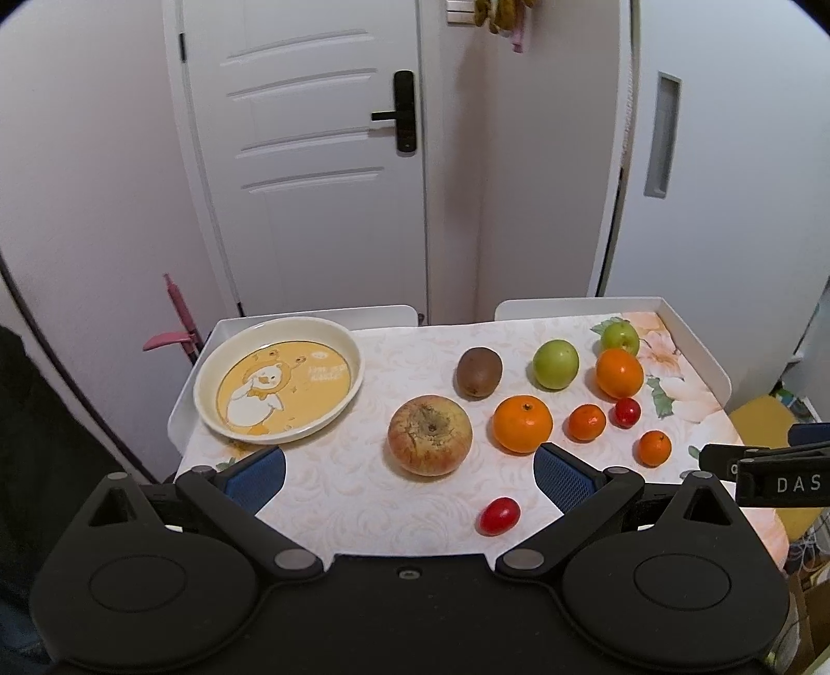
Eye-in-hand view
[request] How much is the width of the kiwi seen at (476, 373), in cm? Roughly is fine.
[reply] 5 cm
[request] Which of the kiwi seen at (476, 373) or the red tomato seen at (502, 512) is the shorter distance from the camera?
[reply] the red tomato
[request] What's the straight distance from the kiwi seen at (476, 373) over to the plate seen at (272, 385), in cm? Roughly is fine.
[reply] 23 cm
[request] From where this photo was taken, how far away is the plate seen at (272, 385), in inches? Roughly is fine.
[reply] 17 in
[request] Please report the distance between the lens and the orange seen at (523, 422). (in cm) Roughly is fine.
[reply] 34 cm
